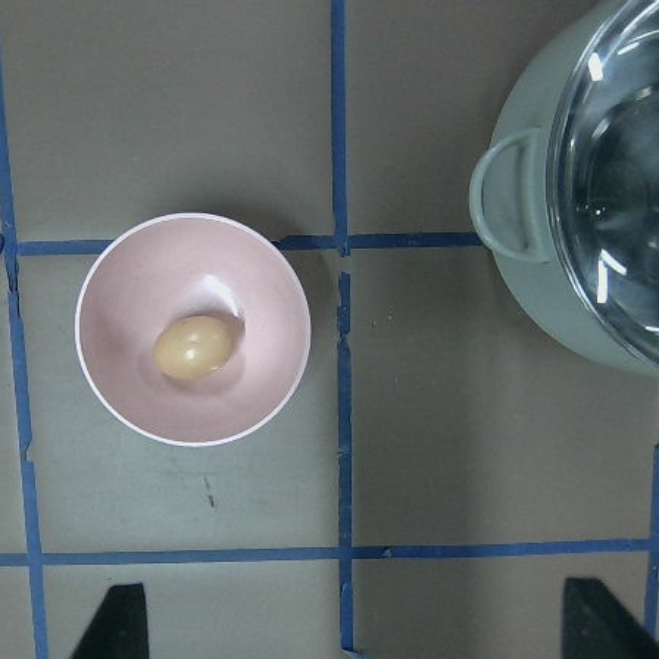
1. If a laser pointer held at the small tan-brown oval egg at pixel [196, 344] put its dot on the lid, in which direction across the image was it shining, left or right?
Right
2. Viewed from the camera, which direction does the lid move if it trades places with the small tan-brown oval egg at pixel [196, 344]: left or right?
Left
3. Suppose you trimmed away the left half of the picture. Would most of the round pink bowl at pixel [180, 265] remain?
No
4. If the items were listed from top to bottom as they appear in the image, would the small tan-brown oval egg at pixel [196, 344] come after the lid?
Yes
